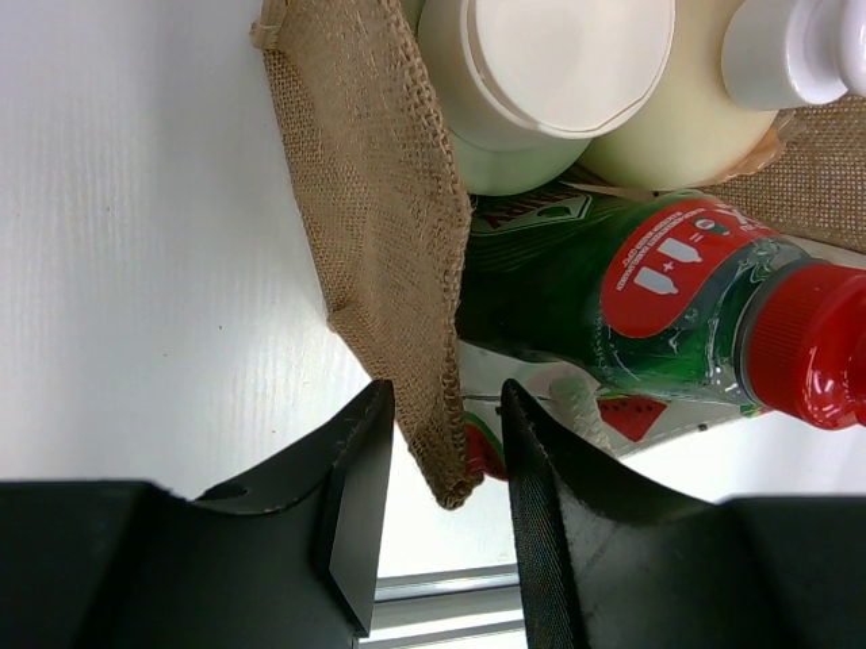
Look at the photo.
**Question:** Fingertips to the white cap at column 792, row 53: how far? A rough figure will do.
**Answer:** approx. 121 millimeters

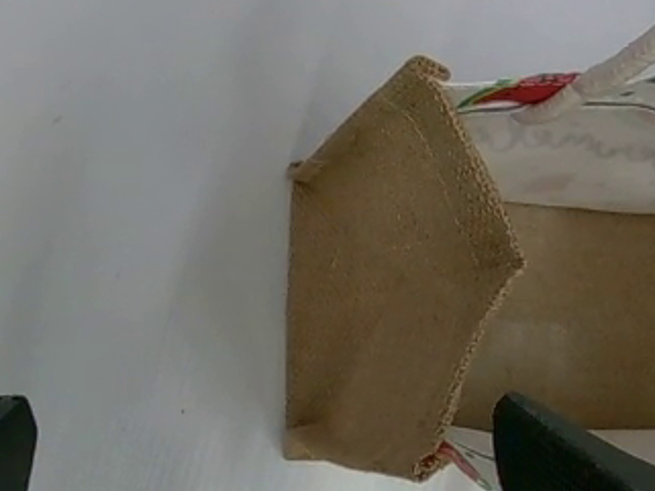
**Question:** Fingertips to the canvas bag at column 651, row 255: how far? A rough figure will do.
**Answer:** approx. 327 millimeters

